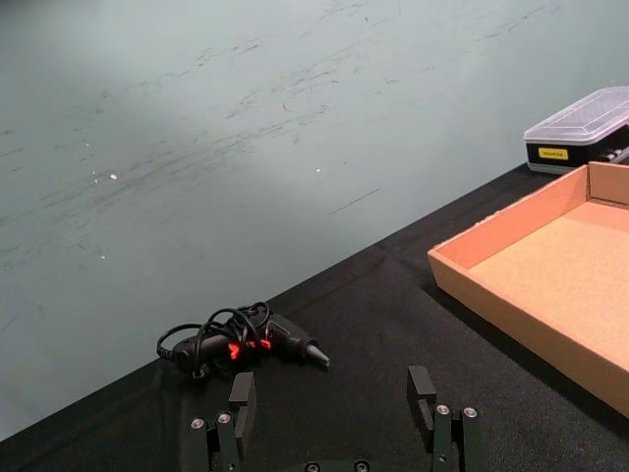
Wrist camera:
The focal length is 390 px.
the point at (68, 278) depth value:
63.8 cm
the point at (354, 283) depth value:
42.0 cm
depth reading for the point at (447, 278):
33.8 cm
